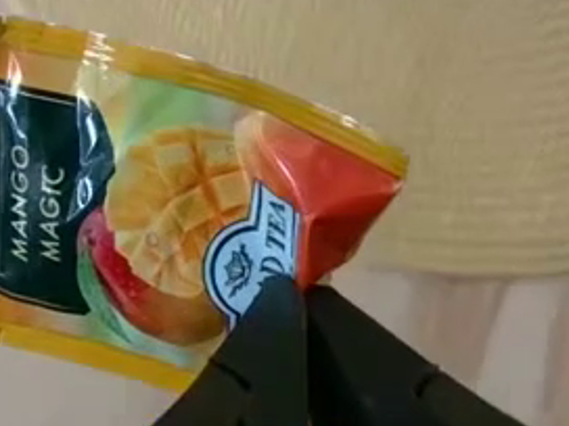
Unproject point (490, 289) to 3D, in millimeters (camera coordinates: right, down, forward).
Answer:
(72, 27, 244)

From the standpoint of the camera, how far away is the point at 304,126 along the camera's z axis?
0.11 metres

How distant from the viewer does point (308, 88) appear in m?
0.25

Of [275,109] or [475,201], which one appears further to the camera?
[475,201]

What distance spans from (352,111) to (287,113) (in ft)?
0.49

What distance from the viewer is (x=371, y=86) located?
25.2cm

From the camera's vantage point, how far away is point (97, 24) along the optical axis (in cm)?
26.0

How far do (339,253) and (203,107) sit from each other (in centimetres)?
3.2

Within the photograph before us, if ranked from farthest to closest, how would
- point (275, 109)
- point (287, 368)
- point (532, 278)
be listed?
point (532, 278) > point (275, 109) > point (287, 368)

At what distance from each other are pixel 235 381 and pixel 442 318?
7.28 inches

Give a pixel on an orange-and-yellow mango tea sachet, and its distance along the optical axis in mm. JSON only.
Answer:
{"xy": [122, 209], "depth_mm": 114}

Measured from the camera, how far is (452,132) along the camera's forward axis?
0.25 metres

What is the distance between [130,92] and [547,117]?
0.18 metres

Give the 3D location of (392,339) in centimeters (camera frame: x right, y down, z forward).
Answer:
(1.3, 1.6, 8.5)

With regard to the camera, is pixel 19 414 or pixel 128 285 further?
pixel 19 414

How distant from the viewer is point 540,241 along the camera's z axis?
0.24m

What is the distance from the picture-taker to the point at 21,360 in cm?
25.3

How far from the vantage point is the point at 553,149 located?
0.812ft
